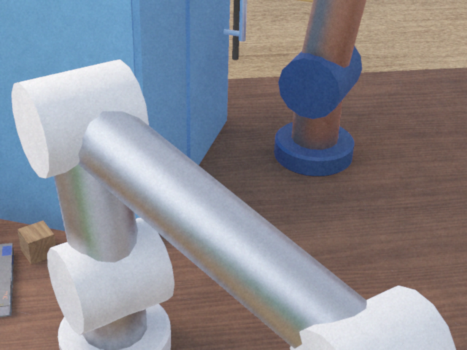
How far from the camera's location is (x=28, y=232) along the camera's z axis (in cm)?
98.9

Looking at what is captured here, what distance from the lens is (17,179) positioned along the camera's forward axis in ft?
3.357

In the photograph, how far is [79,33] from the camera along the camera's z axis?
2.884 ft

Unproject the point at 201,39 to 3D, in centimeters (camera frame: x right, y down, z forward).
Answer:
(-4.5, -19.4, 109.2)

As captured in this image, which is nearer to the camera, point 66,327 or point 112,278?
point 112,278

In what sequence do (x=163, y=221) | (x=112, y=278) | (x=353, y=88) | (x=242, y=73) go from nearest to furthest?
(x=163, y=221)
(x=112, y=278)
(x=353, y=88)
(x=242, y=73)

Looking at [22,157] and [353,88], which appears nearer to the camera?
[22,157]

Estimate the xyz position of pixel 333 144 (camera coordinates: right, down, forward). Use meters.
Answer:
(0.157, -0.047, 1.193)

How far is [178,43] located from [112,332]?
0.399m

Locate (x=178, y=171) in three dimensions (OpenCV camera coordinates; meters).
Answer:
(-0.050, -0.003, 0.687)

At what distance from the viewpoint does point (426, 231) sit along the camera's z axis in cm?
107.4

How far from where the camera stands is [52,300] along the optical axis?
0.936m

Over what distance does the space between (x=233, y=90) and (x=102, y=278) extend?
2.369ft

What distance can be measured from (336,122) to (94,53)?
43.3 cm

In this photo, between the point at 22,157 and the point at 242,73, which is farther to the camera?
the point at 242,73

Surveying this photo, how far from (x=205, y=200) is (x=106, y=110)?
13.2cm

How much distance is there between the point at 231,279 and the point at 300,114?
0.525 m

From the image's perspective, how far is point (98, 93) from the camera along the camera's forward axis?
0.714m

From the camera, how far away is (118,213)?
759 millimetres

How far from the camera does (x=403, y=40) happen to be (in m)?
3.371

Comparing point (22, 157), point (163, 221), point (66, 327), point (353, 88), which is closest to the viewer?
point (163, 221)

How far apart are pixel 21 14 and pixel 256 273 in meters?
0.446

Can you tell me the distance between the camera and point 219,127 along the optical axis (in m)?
1.276
